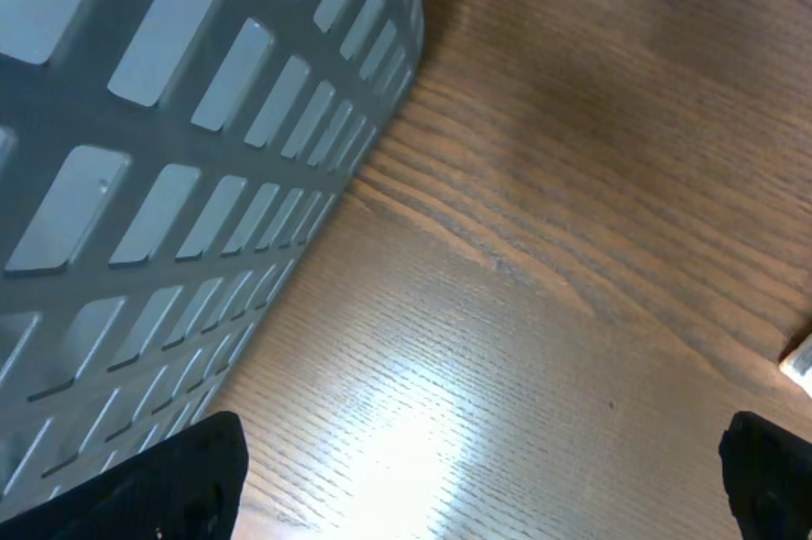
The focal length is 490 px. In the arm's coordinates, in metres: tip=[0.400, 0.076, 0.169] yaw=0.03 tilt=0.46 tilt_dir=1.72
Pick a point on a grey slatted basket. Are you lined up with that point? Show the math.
Grey slatted basket: at (193, 106)
Where the gripper would land: (496, 328)
Error right in the picture ≈ -0.069 m
Error up in the picture ≈ 0.071 m
Picture right, in the arm's axes = (cos(yaw), sin(yaw)) = (cos(0.03), sin(0.03)) = (1.000, 0.030)
Picture up, in the arm's axes = (-sin(yaw), cos(yaw)) = (-0.030, 1.000)
Move = error right · picture right + error up · picture up = -0.069 · (1.000, 0.030) + 0.071 · (-0.030, 1.000) = (-0.071, 0.069) m
Goal = tip + move = (0.400, 0.076) + (-0.071, 0.069) = (0.329, 0.145) m
Length of the move = √((-0.071)² + 0.069²) = 0.099 m
Lined up (within 0.02 m)? 0.099 ≥ 0.02, so no
